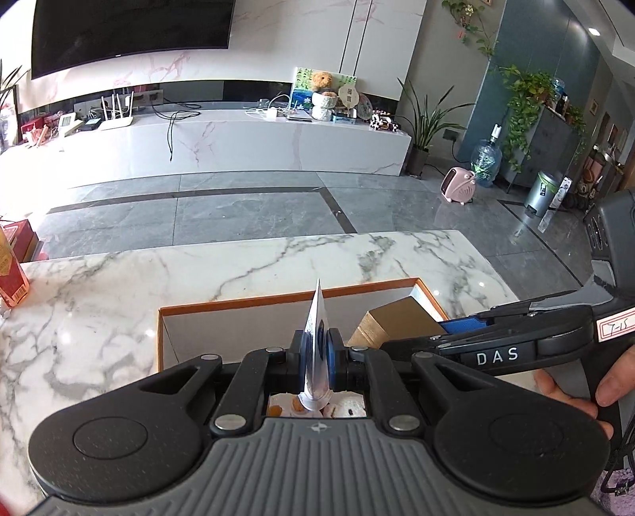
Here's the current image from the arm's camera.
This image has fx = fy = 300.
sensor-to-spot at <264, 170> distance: 163.7 cm
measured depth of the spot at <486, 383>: 7.1 cm
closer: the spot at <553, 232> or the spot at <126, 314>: the spot at <126, 314>
